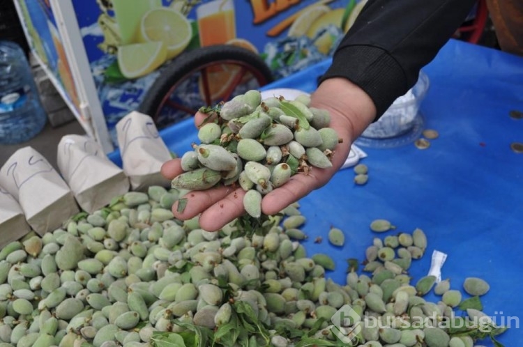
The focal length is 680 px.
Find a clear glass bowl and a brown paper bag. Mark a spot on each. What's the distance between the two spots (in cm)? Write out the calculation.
Clear glass bowl: at (400, 113), depth ≈ 120.8 cm
Brown paper bag: at (141, 150), depth ≈ 114.5 cm
Gap across the image ≈ 45.1 cm
Depth gap = 120.8 - 114.5 = 6.3 cm
Distance = sqrt(gap across the image^2 + depth gap^2) = sqrt(45.1^2 + 6.3^2) = 45.5 cm
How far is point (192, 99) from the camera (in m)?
1.42
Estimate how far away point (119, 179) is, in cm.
111.5
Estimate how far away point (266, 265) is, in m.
1.01
